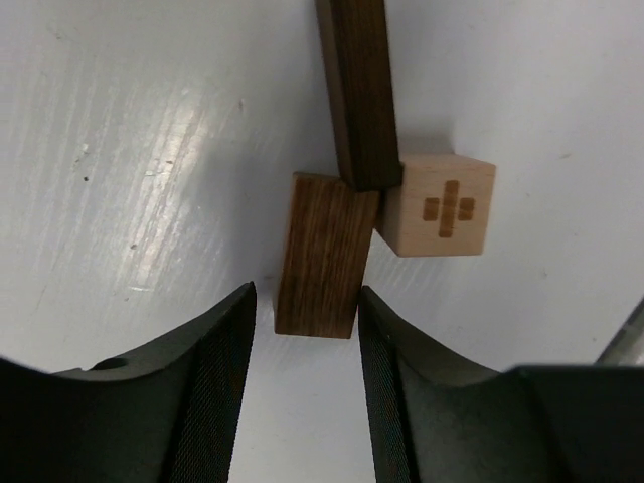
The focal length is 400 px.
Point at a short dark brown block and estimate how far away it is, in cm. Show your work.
Location: (320, 252)
Edges: (315, 336), (338, 178)
Size in pixels = sqrt((338 - 315)^2 + (336 - 178)^2) = 160 px
Physical size: about 5.7 cm
Depth = focal length * physical size / size in pixels = 400 * 5.7 / 160 = 14.2 cm
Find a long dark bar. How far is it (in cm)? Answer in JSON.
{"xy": [359, 91], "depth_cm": 10.9}
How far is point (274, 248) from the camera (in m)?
0.15
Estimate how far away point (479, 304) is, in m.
0.17
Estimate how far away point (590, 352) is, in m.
0.19
